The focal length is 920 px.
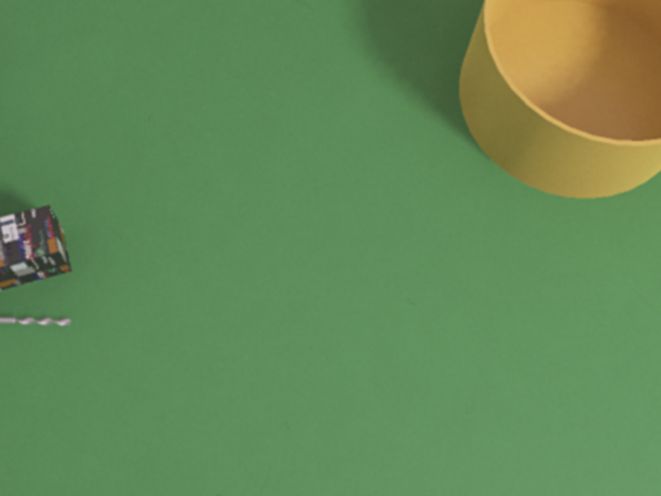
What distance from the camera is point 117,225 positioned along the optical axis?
0.648 meters

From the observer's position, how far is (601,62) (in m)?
0.711

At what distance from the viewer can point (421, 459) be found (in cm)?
61.3

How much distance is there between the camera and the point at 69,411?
605 millimetres
